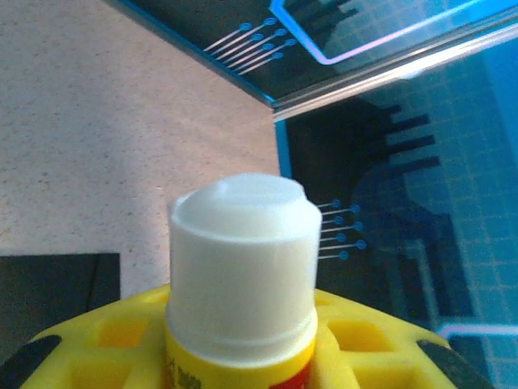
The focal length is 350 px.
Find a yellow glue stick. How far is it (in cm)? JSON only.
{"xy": [242, 316], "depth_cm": 4.3}
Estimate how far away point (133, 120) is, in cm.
46.3
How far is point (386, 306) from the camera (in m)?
0.65
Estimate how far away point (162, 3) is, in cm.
53.5
